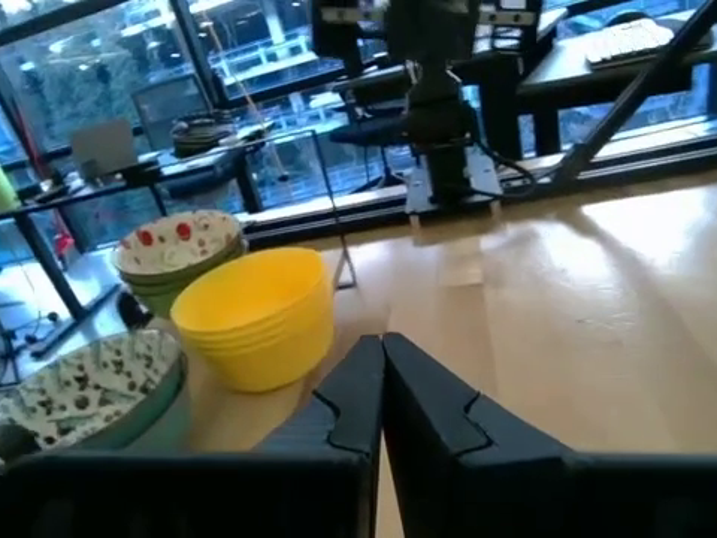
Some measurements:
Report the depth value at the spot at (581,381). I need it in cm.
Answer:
about 34.8 centimeters
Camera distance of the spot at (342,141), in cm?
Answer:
about 309.8 centimeters
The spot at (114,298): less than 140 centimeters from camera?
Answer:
no
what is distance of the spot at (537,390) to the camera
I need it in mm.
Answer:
about 350 millimeters
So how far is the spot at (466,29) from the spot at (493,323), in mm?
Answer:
about 244 millimeters
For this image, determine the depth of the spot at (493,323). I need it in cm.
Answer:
about 43.6 centimeters
